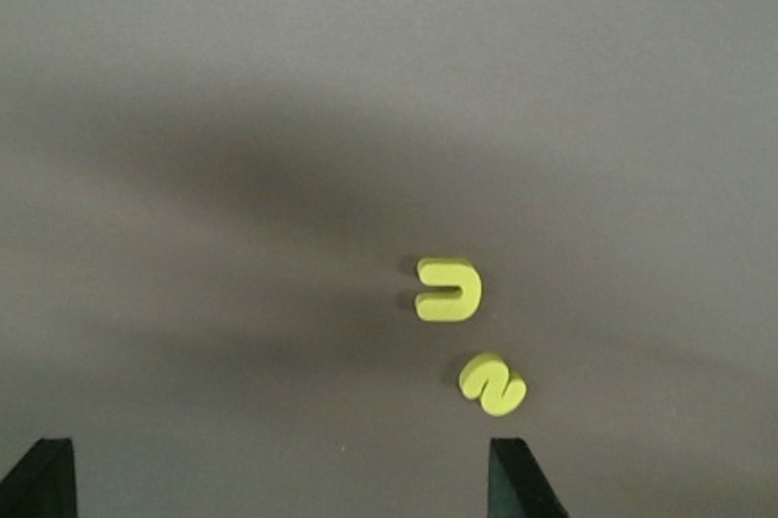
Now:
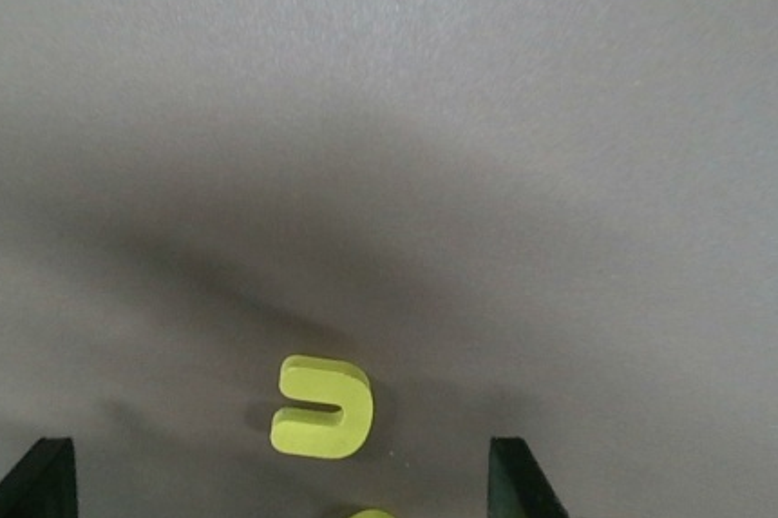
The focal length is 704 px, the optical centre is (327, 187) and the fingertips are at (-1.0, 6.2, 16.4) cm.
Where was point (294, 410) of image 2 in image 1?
[430, 293]
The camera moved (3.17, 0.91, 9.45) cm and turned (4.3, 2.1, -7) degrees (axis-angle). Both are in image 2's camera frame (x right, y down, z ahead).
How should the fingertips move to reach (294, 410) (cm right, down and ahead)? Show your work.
Same point in image 1: (430, 293)
Lens distortion: small
With the camera's turn undone = (430, 293) rotated by (-4.3, -2.1, 7) degrees = (388, 357)
Shift in x = 388 − 294 = 94 px
Pixels from centre = 388 − 327 = 61 px
Depth = (focal length × move right − pixels from centre × move ahead) / shift = (704 × 3.17 − 61 × 9.45) / 94 = (2231.68 − 576.45) / 94 = 1655.23 / 94 = 17.6 cm
Right of the camera = (x − centre x) × depth / focal length = (294 − 327) × 17.6 / 704 = -0.8 cm
Down from the camera = (y − centre y) × depth / focal length = (410 − 187) × 17.6 / 704 = 5.6 cm
Offset = (right, down, depth) − fingertips = (-0.8, 5.6, 17.6) − (-1.0, 6.2, 16.4) = (0.2, -0.6, 1.2) cm
Between the fingers? maybe
